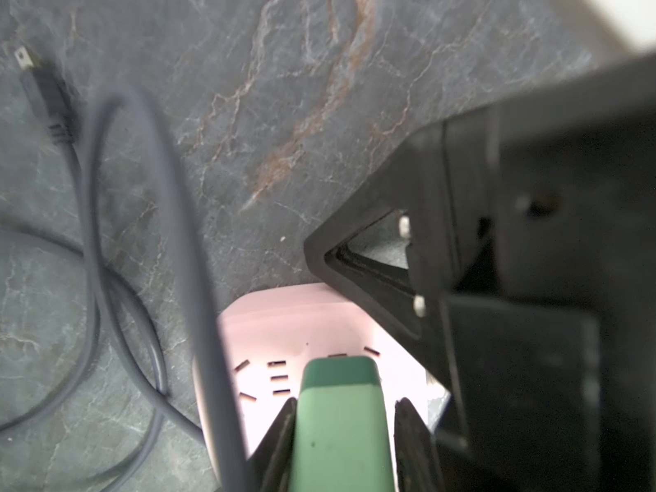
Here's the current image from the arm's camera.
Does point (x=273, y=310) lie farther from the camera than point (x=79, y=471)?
nope
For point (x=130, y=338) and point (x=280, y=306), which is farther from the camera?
point (x=130, y=338)
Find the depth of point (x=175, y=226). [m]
0.135 m
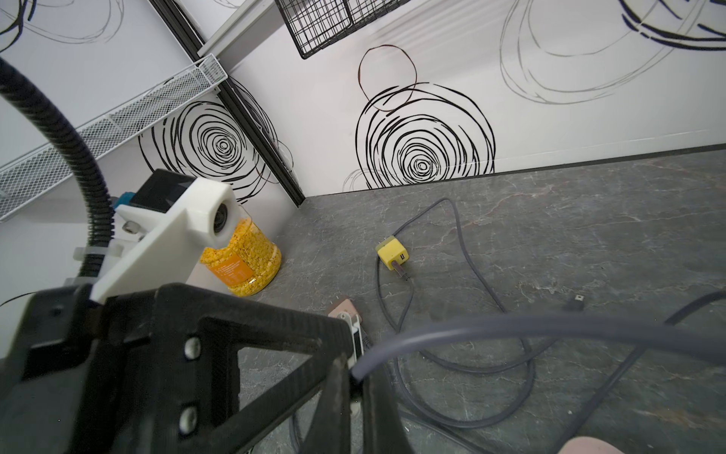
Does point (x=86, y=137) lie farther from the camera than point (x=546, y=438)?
yep
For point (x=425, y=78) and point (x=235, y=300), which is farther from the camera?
point (x=425, y=78)
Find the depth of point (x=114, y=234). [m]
0.136 m
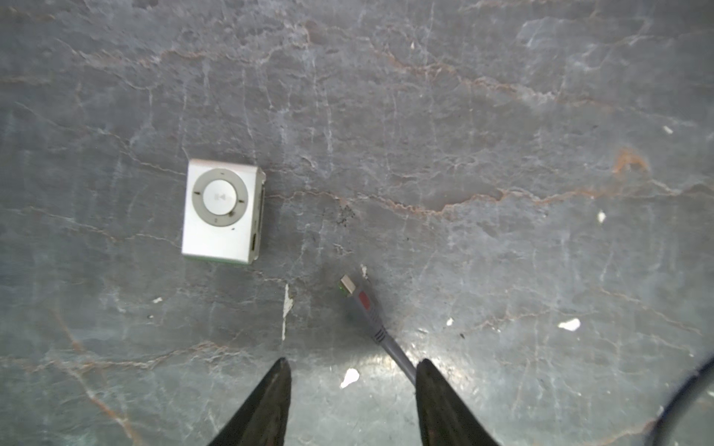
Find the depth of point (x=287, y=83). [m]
0.115 m
